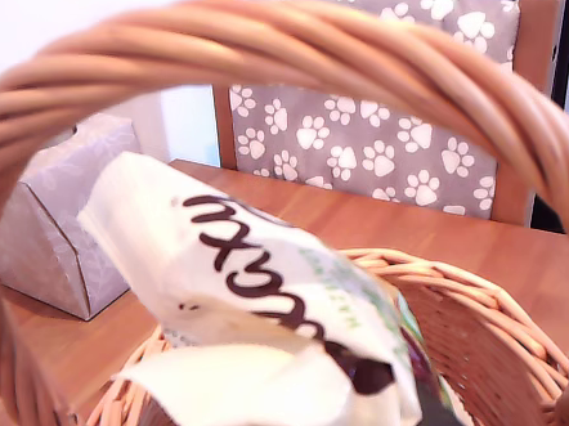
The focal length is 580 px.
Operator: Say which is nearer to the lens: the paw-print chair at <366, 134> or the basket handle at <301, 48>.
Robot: basket handle
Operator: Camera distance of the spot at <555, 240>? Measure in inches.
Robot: 17.5
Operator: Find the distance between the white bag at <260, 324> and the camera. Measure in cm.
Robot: 10.7
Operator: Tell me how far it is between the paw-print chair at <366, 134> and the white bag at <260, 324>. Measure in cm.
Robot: 44.0
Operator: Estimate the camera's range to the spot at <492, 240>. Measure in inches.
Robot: 18.0
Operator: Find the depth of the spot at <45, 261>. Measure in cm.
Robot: 44.2
